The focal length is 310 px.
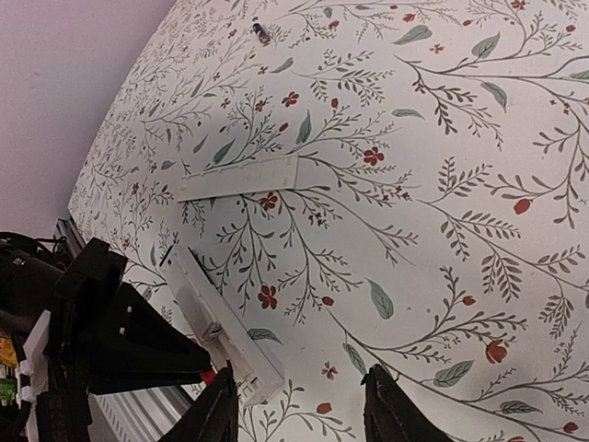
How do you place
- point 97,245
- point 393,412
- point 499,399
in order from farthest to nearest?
point 97,245
point 499,399
point 393,412

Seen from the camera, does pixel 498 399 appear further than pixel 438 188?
No

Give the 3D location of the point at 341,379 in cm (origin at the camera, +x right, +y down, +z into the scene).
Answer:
(2.8, 9.8, 17.4)

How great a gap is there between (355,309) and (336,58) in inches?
8.14

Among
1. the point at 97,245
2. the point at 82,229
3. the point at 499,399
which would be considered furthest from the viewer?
the point at 82,229

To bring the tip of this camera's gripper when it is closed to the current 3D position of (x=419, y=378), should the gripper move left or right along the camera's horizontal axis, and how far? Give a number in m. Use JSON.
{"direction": "right", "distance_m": 0.067}

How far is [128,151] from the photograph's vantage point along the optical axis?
446 millimetres

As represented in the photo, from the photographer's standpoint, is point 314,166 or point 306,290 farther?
point 314,166

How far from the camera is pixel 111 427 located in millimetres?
290

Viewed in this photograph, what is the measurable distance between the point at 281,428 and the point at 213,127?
0.944 ft

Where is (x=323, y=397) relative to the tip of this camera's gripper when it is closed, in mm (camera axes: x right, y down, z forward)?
(16, 60, 83)

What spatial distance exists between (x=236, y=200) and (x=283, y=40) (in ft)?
0.60

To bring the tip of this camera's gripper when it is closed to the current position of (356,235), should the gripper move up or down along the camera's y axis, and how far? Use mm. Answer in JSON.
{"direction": "up", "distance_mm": 42}

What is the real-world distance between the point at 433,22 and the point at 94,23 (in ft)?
2.42

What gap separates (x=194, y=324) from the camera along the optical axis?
227mm

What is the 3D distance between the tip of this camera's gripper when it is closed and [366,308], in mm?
95

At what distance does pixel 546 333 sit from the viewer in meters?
0.12

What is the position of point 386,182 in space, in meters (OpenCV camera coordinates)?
(0.058, -0.023, 0.194)

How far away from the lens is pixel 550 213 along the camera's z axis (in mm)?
132

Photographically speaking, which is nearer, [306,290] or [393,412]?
[393,412]

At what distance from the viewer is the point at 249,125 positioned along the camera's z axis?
11.24 inches

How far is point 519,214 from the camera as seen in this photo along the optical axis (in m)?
0.14

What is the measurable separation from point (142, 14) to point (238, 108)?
0.61 metres

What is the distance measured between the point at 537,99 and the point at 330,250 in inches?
6.70

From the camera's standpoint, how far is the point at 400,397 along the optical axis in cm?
7.0

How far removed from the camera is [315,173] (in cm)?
22.8

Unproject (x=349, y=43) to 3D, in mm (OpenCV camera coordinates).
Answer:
(47, -156, 247)
